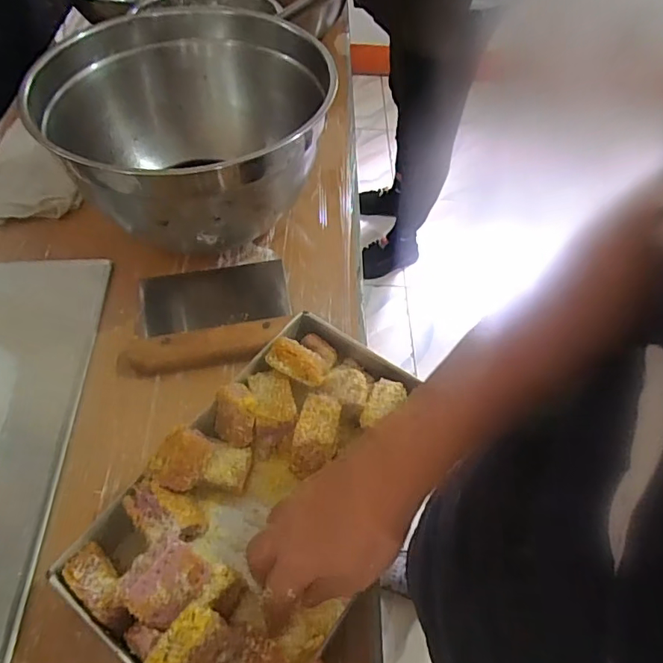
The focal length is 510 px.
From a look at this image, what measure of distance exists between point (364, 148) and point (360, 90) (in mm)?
580

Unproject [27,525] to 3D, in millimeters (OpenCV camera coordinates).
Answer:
(-224, 143, 373)

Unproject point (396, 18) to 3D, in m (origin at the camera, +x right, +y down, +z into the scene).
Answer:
(0.144, -0.694, 1.122)

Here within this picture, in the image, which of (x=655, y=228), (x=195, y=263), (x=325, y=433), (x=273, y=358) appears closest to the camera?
(x=655, y=228)

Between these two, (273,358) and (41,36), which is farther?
(41,36)

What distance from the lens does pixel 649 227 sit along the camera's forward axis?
0.800ft

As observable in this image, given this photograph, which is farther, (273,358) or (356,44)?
(356,44)

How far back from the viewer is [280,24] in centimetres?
52.9

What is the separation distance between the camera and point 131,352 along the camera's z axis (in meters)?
0.450

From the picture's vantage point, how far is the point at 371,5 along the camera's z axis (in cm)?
107.5

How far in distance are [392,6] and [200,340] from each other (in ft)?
3.251

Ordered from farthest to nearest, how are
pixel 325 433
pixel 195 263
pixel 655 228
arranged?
pixel 195 263 → pixel 325 433 → pixel 655 228

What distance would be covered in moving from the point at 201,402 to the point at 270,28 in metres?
0.398

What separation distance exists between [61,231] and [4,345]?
0.147 meters

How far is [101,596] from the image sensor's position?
306 mm

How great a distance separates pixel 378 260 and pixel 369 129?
82.6 cm

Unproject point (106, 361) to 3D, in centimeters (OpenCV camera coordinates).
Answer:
(-20.5, 2.7, 46.1)

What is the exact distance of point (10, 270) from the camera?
0.514 m

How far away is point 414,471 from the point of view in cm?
28.5

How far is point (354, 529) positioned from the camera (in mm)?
278

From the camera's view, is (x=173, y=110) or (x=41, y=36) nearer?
(x=173, y=110)

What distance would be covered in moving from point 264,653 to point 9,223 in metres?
0.510

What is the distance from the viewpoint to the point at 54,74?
1.498ft
